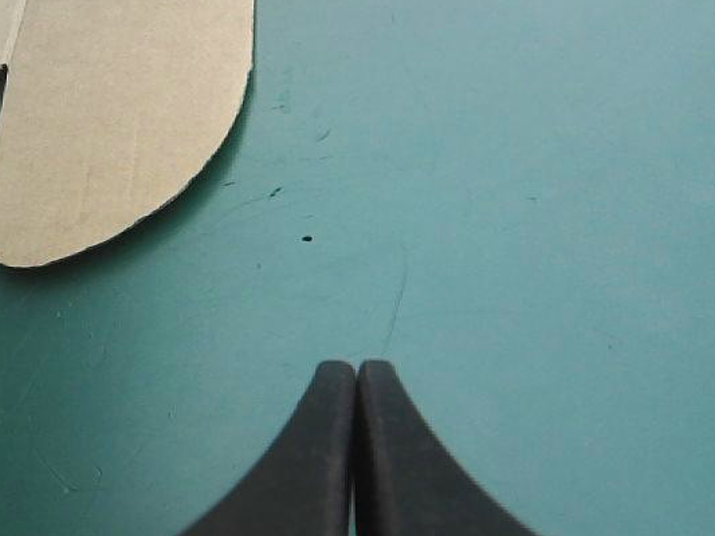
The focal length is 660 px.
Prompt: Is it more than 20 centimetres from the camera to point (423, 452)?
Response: No.

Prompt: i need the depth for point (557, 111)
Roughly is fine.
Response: 28 centimetres.

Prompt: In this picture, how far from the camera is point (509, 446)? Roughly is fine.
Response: 23 centimetres.

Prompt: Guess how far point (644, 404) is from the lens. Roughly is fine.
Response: 23 centimetres.

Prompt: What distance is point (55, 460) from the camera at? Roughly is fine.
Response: 22 centimetres.

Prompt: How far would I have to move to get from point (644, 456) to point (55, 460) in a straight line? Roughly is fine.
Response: 19 centimetres.

